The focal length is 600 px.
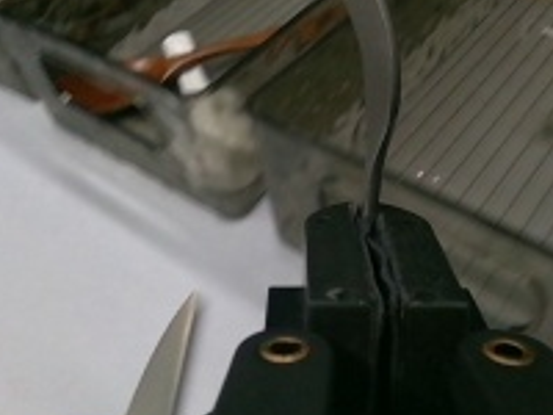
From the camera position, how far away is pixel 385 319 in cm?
7.9

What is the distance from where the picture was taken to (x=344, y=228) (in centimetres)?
9.4

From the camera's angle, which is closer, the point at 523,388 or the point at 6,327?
the point at 523,388

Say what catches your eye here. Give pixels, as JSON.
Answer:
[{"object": "silver fork", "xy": [377, 81]}]

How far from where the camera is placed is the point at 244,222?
284 millimetres

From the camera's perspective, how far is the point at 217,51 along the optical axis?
0.362 m

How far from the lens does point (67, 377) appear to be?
0.806 feet

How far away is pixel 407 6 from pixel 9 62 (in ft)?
0.747

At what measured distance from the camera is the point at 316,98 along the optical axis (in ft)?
0.826

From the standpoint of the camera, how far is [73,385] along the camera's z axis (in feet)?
0.797

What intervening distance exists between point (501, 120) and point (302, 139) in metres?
0.145

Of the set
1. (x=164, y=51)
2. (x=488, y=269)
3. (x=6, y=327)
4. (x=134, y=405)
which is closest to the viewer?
(x=488, y=269)

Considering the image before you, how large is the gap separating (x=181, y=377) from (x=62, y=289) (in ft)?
0.256

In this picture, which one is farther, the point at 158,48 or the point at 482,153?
the point at 158,48

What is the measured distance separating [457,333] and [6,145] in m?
0.335

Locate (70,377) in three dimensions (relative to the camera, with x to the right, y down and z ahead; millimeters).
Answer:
(-83, 69, 245)

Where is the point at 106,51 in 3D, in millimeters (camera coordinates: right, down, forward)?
(-107, -98, 383)

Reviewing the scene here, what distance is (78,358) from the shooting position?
9.89 inches
